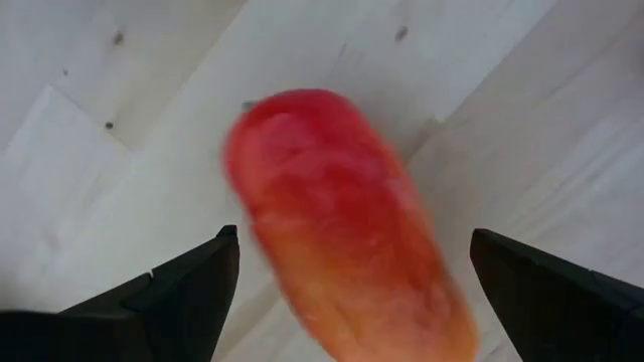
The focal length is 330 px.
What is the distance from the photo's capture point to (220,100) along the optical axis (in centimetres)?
13.8

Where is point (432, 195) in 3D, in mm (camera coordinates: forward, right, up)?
(142, 47, -5)

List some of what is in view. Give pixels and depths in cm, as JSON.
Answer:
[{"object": "mango", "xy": [342, 221], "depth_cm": 10.1}]

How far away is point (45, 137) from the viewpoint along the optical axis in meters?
0.145

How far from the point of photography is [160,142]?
5.63 inches

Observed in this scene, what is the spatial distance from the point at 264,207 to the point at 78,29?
0.114m

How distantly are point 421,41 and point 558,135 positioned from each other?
0.228 feet

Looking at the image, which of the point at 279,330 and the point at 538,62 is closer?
the point at 538,62

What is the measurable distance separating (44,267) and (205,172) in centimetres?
9.7

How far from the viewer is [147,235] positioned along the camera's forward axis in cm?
15.2

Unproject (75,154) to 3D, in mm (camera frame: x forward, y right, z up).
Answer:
(146, -113, 14)

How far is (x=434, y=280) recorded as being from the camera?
0.342ft

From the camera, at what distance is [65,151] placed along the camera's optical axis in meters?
0.146

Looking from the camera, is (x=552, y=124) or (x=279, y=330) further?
(x=279, y=330)

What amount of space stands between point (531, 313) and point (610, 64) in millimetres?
112

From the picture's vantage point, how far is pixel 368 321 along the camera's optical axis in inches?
4.14

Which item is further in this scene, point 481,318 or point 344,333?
point 481,318

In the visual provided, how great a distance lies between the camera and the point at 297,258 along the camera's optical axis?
0.105 metres
